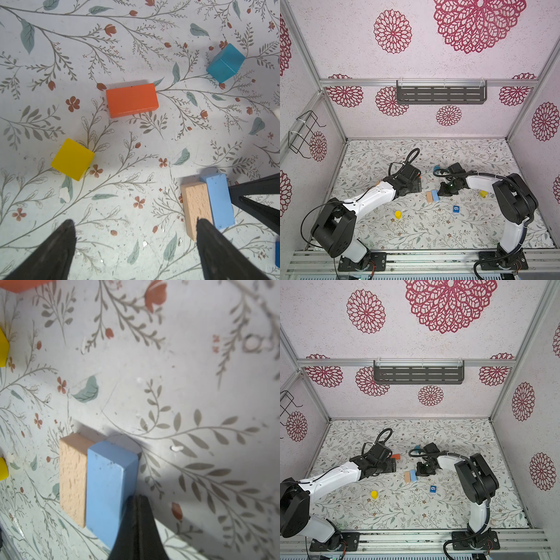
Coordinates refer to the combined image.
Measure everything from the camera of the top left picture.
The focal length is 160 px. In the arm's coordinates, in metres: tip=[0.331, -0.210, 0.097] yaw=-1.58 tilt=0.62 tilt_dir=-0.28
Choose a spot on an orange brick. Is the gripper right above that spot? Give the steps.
Orange brick: at (132, 99)
Where the gripper would land: (121, 195)
Error right in the image ≈ 0.011 m
Error up in the image ≈ 0.106 m
Image right, in the arm's axes = (cos(yaw), sin(yaw)) = (cos(-1.58), sin(-1.58)) = (-0.009, -1.000)
Image up, in the arm's axes = (-sin(yaw), cos(yaw)) = (1.000, -0.009)
Move = error right · image right + error up · image up = 0.011 · (-0.009, -1.000) + 0.106 · (1.000, -0.009) = (0.106, -0.012) m
Target = tip + move = (0.331, -0.210) + (0.106, -0.012) = (0.437, -0.222) m
Distance to move = √(0.106² + (-0.012)²) = 0.107 m
Lined up (within 0.02 m)? 0.107 ≥ 0.02, so no
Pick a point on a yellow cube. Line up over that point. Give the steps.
Yellow cube: at (72, 159)
Where the gripper would land: (121, 195)
Error right in the image ≈ -0.049 m
Error up in the image ≈ 0.041 m
Image right, in the arm's axes = (cos(yaw), sin(yaw)) = (cos(-1.58), sin(-1.58)) = (-0.009, -1.000)
Image up, in the arm's axes = (-sin(yaw), cos(yaw)) = (1.000, -0.009)
Move = error right · image right + error up · image up = -0.049 · (-0.009, -1.000) + 0.041 · (1.000, -0.009) = (0.041, 0.049) m
Target = tip + move = (0.331, -0.210) + (0.041, 0.049) = (0.372, -0.161) m
Distance to move = √(0.041² + 0.049²) = 0.064 m
Lined up already (within 0.02 m)? 0.064 ≥ 0.02, so no
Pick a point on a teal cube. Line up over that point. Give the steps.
Teal cube: at (225, 62)
Where the gripper would land: (121, 195)
Error right in the image ≈ 0.132 m
Error up in the image ≈ 0.155 m
Image right, in the arm's axes = (cos(yaw), sin(yaw)) = (cos(-1.58), sin(-1.58)) = (-0.009, -1.000)
Image up, in the arm's axes = (-sin(yaw), cos(yaw)) = (1.000, -0.009)
Move = error right · image right + error up · image up = 0.132 · (-0.009, -1.000) + 0.155 · (1.000, -0.009) = (0.154, -0.133) m
Target = tip + move = (0.331, -0.210) + (0.154, -0.133) = (0.485, -0.343) m
Distance to move = √(0.154² + (-0.133)²) = 0.203 m
Lined up already (within 0.02 m)? 0.203 ≥ 0.02, so no
